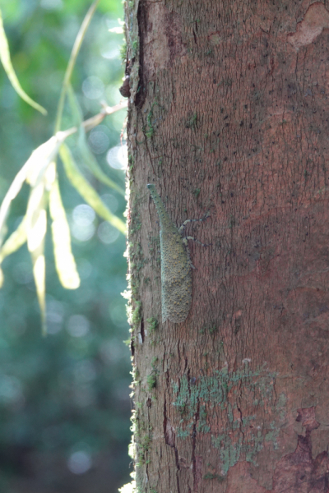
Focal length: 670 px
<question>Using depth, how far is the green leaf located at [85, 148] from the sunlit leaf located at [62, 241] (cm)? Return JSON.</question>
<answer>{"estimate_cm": 5.0}</answer>
